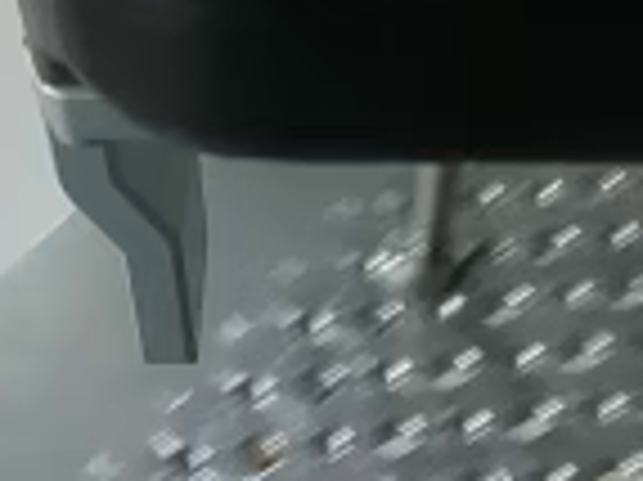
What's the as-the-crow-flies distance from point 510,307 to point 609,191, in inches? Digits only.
1.6
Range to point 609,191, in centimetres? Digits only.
31.2
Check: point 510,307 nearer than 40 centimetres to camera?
yep
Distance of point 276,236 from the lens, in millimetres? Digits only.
304
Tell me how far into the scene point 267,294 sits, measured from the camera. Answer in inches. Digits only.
11.6
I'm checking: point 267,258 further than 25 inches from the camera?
nope
